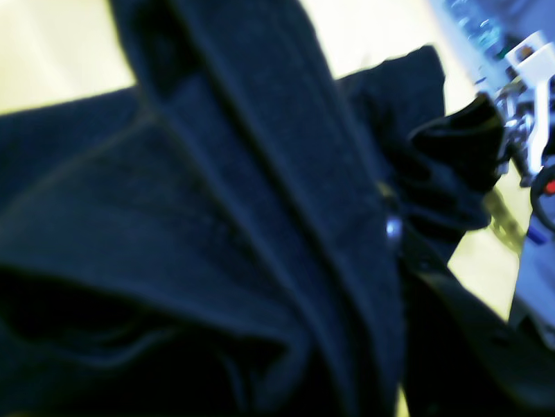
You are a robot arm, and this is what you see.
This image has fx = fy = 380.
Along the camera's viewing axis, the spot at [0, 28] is 0.19 meters out.
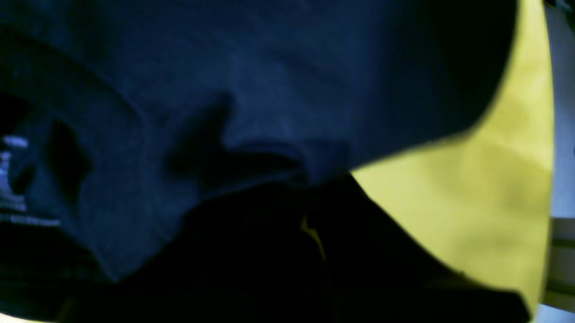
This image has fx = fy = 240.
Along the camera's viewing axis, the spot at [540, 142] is 0.11 meters out.
